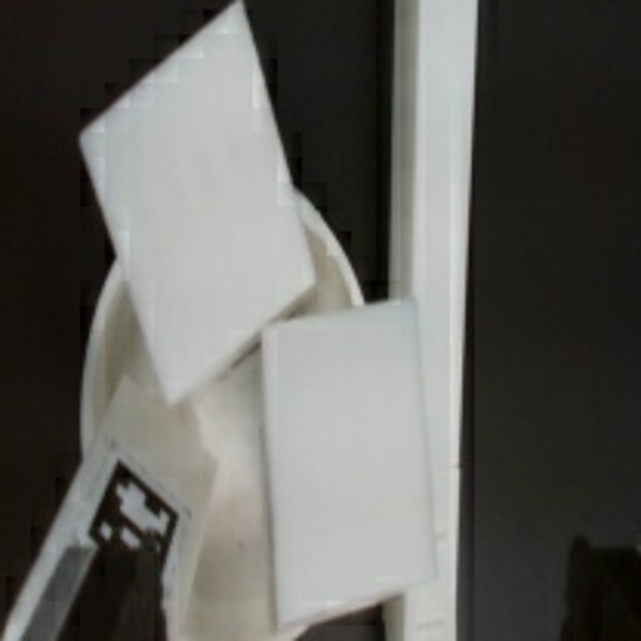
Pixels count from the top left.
the surface at 220,639 / the surface at 211,226 distance (centimetres)	11.2
depth of the surface at 220,639 (centimetres)	18.0
the surface at 426,226 distance from lens (centimetres)	16.9
the surface at 528,389 distance from lens (centimetres)	21.6
the surface at 620,426 vs the surface at 211,226 nearer camera	surface at 211,226
